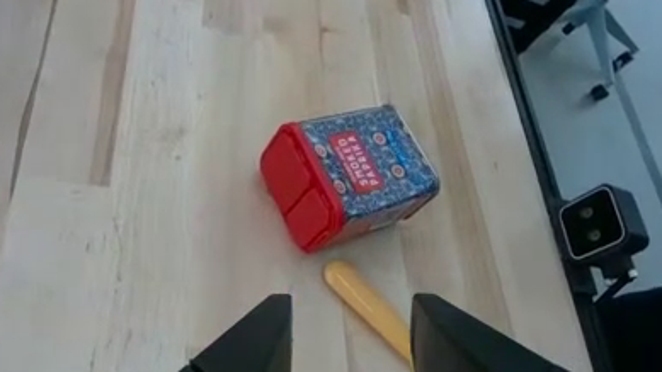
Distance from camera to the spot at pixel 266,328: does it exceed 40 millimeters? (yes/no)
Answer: Yes
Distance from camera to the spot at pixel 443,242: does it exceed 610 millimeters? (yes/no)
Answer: No
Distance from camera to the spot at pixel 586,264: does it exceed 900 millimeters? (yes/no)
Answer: No
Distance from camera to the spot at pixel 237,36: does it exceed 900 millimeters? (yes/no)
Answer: No
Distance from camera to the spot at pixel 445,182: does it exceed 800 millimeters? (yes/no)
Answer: No
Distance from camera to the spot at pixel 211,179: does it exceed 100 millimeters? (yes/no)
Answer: Yes
